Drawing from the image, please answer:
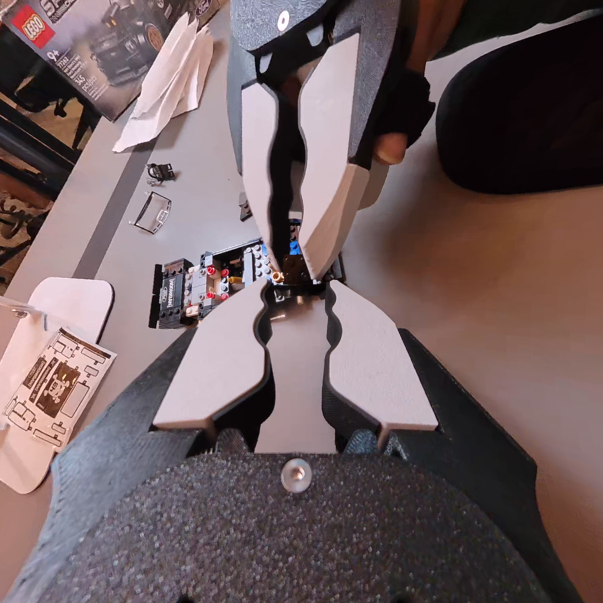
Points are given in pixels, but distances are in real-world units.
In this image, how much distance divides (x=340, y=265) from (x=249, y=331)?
13.7 centimetres

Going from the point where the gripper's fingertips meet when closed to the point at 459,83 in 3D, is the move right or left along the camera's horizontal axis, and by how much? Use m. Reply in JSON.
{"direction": "right", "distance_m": 0.128}

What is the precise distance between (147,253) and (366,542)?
0.339 m

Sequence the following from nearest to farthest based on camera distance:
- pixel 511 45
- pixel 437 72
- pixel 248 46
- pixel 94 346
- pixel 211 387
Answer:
pixel 211 387
pixel 248 46
pixel 511 45
pixel 437 72
pixel 94 346

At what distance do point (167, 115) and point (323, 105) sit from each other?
35.1 centimetres

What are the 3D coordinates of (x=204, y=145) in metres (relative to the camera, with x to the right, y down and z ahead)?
(-0.124, -0.200, 0.325)

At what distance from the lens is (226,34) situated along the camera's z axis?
392 mm

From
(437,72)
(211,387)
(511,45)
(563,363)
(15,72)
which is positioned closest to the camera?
(211,387)

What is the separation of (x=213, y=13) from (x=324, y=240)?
565mm

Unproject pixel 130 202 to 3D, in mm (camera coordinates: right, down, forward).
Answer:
(-235, -136, 347)

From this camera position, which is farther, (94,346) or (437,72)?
(94,346)

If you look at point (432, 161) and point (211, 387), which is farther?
point (432, 161)

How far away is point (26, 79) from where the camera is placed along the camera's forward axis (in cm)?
138.4

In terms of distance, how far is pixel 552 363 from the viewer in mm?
146

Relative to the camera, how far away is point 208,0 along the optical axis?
40.7 cm

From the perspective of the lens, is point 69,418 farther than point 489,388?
Yes

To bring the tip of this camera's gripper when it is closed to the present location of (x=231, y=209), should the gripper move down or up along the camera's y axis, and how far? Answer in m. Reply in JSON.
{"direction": "up", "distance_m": 0.090}

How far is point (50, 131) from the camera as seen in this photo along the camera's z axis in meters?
2.158

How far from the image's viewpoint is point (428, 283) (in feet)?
0.601

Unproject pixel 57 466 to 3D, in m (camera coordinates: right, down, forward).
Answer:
(-0.229, 0.155, 0.237)

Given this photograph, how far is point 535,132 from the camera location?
16.8 cm

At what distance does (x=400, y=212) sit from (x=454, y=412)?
178 millimetres

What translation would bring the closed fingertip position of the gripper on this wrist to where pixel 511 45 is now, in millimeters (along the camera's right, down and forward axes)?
(163, -187, 51)

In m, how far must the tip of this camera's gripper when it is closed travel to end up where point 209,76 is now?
0.416

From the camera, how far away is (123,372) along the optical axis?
258 mm

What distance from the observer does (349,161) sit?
0.329 feet

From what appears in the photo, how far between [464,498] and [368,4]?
14.2 centimetres
